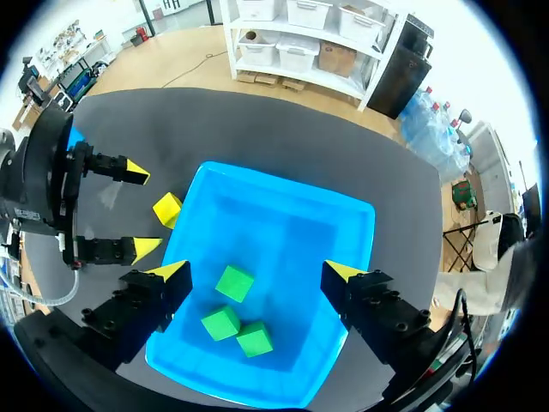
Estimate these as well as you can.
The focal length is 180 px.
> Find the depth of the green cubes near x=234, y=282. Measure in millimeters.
~160 millimeters.
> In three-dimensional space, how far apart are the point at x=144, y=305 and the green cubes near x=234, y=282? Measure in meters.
~0.12 meters.
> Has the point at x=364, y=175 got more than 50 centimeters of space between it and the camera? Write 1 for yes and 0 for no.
0
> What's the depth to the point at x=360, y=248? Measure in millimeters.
~140 millimeters.
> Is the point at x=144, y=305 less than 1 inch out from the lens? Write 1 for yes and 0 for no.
0
